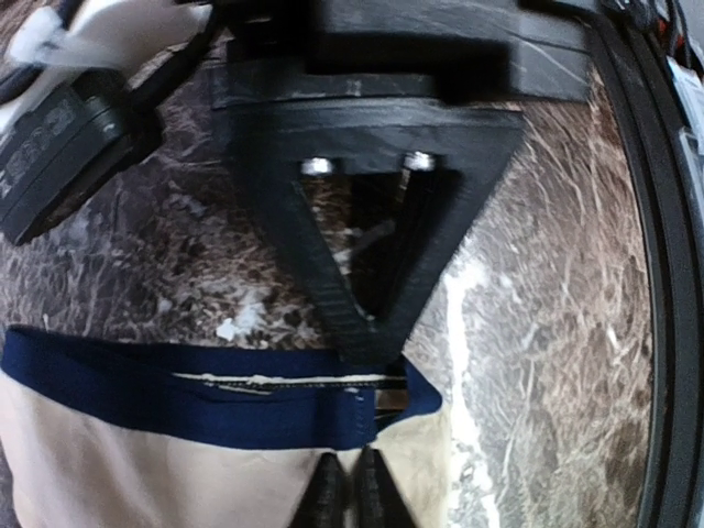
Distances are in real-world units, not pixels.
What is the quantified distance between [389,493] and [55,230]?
15.3cm

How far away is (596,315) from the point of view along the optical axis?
0.13m

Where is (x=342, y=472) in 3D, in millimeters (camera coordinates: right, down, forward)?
(0, 56, 92)

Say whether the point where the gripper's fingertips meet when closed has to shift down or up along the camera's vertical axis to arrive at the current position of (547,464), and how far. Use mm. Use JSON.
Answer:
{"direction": "down", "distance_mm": 20}

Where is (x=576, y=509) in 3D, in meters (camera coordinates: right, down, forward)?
(0.093, 0.097, 0.108)

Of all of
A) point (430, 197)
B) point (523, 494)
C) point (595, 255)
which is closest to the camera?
point (430, 197)

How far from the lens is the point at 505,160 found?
70 mm

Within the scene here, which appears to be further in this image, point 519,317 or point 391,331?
point 519,317

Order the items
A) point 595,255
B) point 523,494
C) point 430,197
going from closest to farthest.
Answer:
point 430,197 → point 523,494 → point 595,255

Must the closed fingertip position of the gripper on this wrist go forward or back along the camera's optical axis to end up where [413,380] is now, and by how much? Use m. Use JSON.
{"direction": "forward", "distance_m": 0.018}

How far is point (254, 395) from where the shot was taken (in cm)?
10.9

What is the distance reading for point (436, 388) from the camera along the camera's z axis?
11.1 cm

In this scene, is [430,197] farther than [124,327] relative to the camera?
No

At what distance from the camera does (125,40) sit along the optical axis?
0.07 meters

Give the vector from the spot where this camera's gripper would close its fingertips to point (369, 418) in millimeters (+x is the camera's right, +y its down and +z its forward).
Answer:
(5, -9, 12)

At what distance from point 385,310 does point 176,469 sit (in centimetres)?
8.3

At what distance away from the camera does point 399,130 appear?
0.207 feet

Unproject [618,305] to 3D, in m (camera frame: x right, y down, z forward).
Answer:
(0.116, 0.017, 0.128)

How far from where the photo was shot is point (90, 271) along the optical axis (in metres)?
0.12

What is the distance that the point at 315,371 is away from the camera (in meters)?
0.12

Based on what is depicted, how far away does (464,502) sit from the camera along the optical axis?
10.9 centimetres

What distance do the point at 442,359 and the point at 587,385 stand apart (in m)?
0.06

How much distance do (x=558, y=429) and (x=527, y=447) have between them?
0.01 metres

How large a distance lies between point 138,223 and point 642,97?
0.890 feet

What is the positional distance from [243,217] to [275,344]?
1.79 inches

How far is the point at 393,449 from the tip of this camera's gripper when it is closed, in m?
0.02
